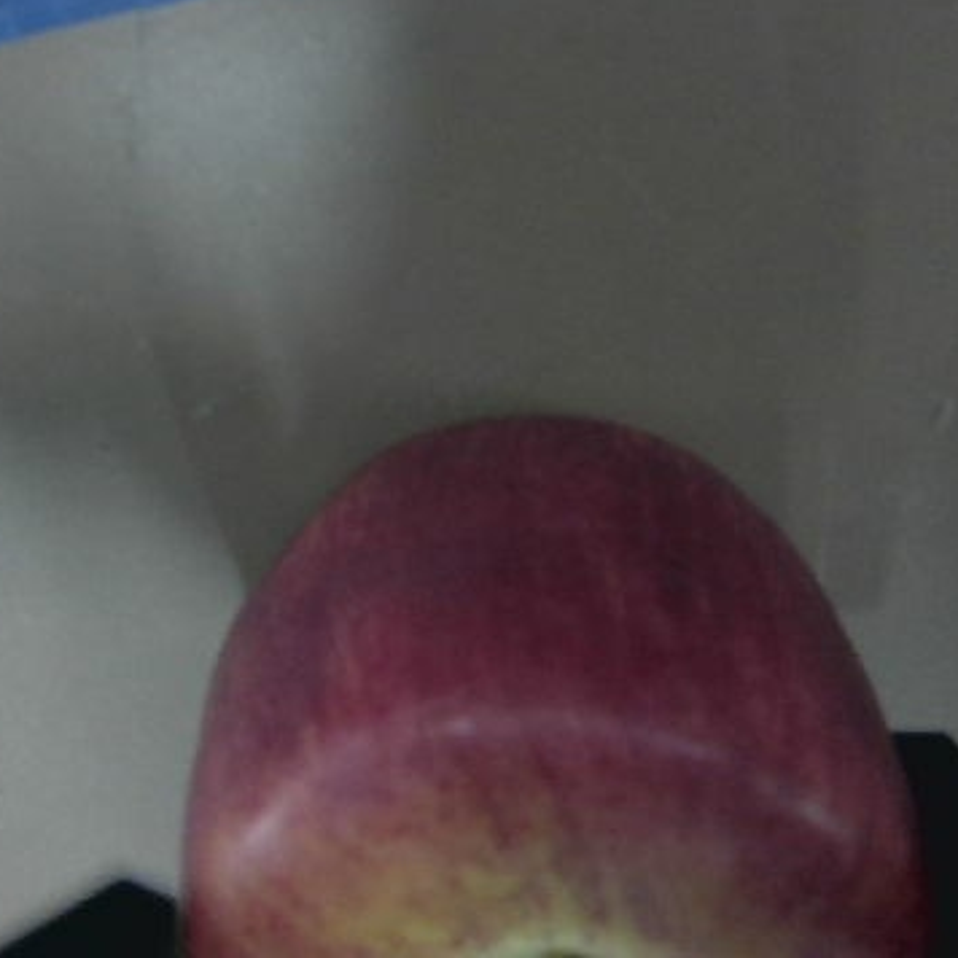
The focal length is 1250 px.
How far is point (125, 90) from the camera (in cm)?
14.0
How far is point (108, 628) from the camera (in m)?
0.166
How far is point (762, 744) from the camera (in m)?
0.113
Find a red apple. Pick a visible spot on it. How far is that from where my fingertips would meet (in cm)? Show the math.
Where the fingertips would meet: pixel (494, 764), depth ≈ 16.0 cm
Red apple: pixel (542, 709), depth ≈ 11.3 cm
Forward = object depth - fingertip depth = 11.3 - 16.0 = -4.7 cm
Right of the fingertips ≈ 0.1 cm
Down from the fingertips ≈ -2.2 cm
Distance = √(forward² + right² + down²) = √((-4.7)² + 0.1² + (-2.2)²) = 5.2 cm
